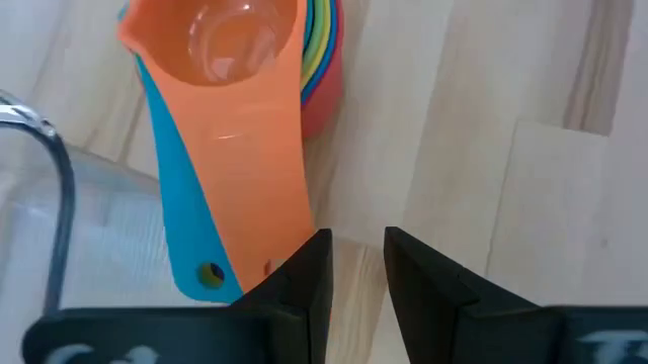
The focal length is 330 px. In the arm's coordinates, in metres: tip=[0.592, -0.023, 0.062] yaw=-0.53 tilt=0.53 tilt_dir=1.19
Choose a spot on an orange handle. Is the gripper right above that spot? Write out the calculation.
Orange handle: at (289, 238)
Spot straight below the gripper: (358, 242)
Gap right in the image ≈ -0.022 m
Gap up in the image ≈ 0.001 m
Image right, in the arm's axes = (cos(yaw), sin(yaw)) = (cos(-0.53), sin(-0.53)) = (0.863, -0.506)
Image up, in the arm's axes = (-sin(yaw), cos(yaw)) = (0.506, 0.863)
Move = gap right · image right + gap up · image up = -0.022 · (0.863, -0.506) + 0.001 · (0.506, 0.863) = (-0.018, 0.012) m
New position = tip + move = (0.592, -0.023) + (-0.018, 0.012) = (0.574, -0.011) m
Length of the move = √((-0.018)² + 0.012²) = 0.022 m
Lined up (within 0.02 m)? 0.022 ≥ 0.02, so no
